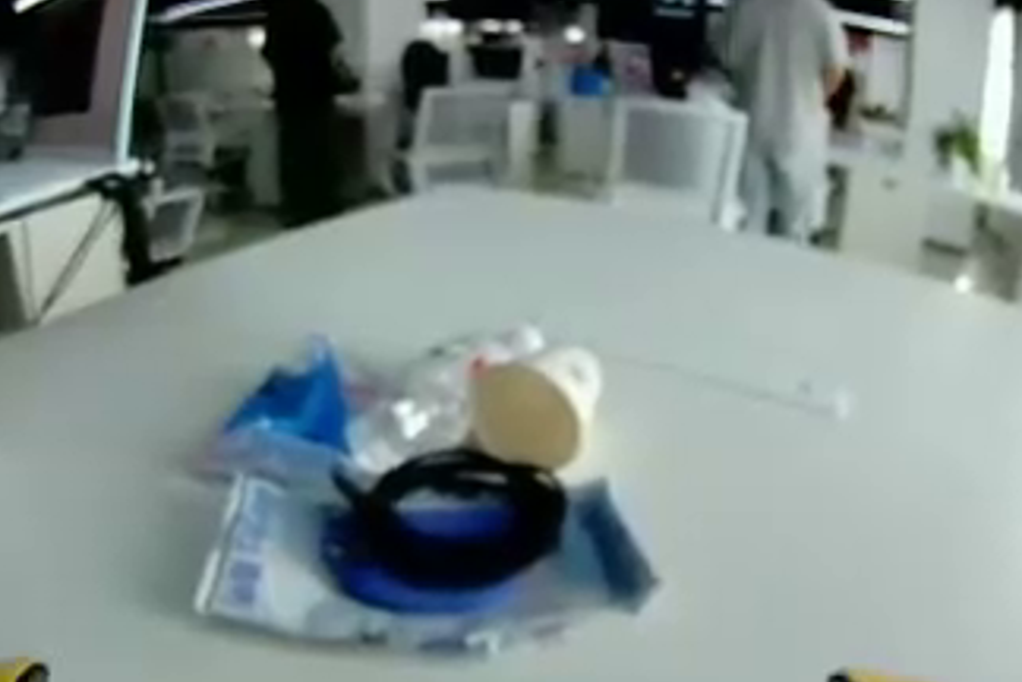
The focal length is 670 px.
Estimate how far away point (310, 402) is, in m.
0.42
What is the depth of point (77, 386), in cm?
50.3
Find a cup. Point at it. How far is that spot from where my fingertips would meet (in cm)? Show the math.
Where the fingertips would meet: at (483, 656), depth ≈ 12.8 cm
Cup: at (537, 402), depth ≈ 38.0 cm
Forward = object depth − fingertip depth = 38.0 − 12.8 = 25.2 cm
Right of the fingertips ≈ 5.1 cm
Down from the fingertips ≈ -4.5 cm
Total distance = √(forward² + right² + down²) = √(25.2² + 5.1² + (-4.5)²) = 26.1 cm
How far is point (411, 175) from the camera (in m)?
2.95
